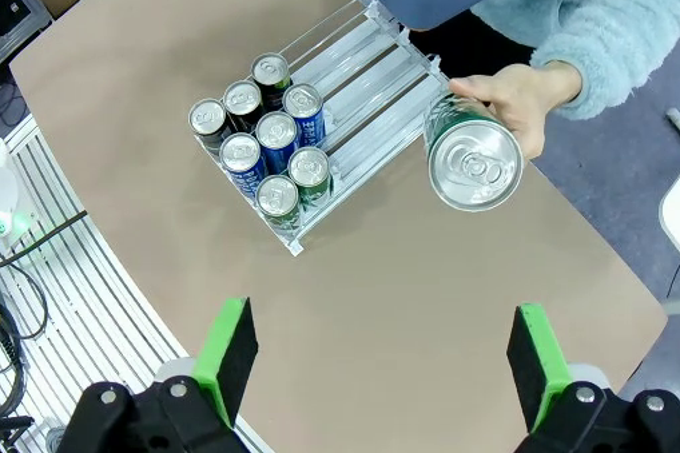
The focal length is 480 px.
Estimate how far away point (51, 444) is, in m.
0.665
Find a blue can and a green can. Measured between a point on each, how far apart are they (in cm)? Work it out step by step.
Blue can: at (302, 100), depth ≈ 61.2 cm
Green can: at (309, 163), depth ≈ 58.7 cm
Difference in the image plane ≈ 8.3 cm
Depth difference = 61.2 − 58.7 = 2.5 cm
Straight-line distance = √(difference in the image plane² + depth difference²) = √(8.3² + 2.5²) = 8.7 cm
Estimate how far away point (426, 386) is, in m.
0.650
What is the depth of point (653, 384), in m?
1.522
